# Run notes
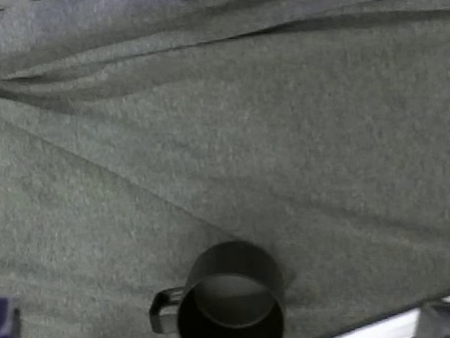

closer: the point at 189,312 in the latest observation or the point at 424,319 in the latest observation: the point at 424,319 in the latest observation
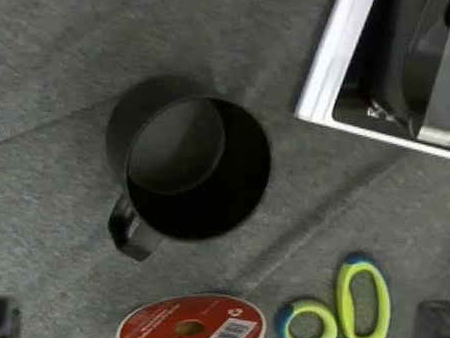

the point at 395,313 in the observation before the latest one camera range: 658 mm
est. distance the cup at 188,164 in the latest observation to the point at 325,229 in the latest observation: 128 mm
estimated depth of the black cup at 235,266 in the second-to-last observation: 585 mm
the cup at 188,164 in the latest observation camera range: 480 mm
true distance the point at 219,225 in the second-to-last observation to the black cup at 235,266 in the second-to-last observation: 75 mm
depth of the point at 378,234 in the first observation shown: 647 mm
